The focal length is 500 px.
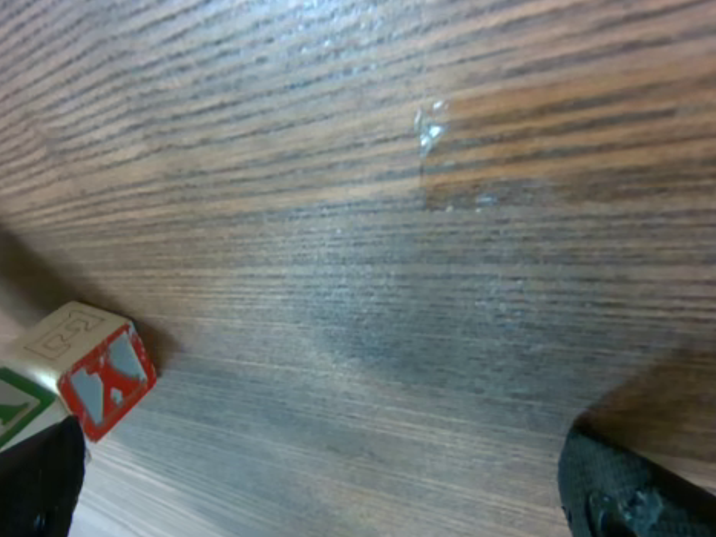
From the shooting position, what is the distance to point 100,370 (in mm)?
147

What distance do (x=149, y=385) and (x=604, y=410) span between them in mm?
139

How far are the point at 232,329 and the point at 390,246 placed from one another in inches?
2.35

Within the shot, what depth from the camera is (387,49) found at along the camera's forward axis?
72mm

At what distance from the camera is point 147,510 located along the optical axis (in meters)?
0.28

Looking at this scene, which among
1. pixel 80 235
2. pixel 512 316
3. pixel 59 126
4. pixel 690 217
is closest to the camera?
pixel 690 217

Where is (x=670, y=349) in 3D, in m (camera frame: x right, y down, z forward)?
(0.048, 0.012, 0.079)

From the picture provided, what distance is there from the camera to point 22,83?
114 mm

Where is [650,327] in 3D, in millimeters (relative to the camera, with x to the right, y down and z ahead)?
(45, 9, 79)

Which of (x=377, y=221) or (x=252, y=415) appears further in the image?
(x=252, y=415)

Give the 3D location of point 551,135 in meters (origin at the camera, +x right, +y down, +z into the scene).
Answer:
(0.026, -0.018, 0.069)

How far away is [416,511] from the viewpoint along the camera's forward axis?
0.463 ft

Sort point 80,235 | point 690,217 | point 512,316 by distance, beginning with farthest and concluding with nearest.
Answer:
point 80,235 → point 512,316 → point 690,217

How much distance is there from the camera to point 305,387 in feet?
0.43

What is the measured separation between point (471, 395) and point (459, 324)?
0.02m

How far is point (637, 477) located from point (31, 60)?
143mm

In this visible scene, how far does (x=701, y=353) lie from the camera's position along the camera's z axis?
0.08m

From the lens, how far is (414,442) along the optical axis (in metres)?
0.12

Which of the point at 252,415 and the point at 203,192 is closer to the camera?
the point at 203,192

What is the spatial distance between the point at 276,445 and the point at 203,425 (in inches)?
1.37

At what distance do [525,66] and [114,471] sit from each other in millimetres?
291

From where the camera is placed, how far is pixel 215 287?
125 millimetres

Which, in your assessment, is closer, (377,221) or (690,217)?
(690,217)
